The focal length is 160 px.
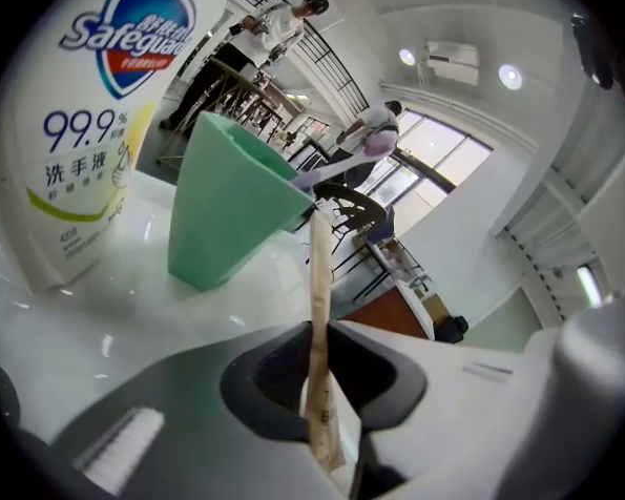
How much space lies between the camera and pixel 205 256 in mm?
82

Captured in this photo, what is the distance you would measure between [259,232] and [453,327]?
3.611 m

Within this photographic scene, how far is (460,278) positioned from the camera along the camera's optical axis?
2.432 m

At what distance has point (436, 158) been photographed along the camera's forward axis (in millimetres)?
3320

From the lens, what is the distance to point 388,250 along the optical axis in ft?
10.039

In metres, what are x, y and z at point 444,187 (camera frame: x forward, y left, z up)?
(3.060, -3.271, 1.532)

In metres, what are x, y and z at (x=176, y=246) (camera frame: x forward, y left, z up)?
(0.076, 0.079, 0.002)

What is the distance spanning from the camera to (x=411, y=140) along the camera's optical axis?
3861 millimetres

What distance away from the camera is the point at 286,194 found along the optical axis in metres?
0.068

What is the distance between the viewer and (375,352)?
2.74 inches

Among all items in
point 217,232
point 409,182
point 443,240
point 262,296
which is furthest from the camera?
point 409,182

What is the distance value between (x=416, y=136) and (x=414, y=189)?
2062mm

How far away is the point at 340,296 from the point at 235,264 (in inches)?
56.31

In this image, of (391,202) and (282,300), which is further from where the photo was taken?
(391,202)

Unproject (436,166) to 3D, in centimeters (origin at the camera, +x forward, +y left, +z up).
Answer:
(329.2, -334.2, 224.1)

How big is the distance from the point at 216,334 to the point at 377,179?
5.226m

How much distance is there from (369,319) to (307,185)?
41.66 inches

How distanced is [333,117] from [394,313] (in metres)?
6.904

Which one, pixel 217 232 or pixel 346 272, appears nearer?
pixel 217 232

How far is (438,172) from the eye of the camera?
126.32 inches

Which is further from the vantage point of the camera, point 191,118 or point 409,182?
point 409,182

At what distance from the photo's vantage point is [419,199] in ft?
11.508

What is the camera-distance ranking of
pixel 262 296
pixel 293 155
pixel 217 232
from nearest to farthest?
1. pixel 217 232
2. pixel 262 296
3. pixel 293 155
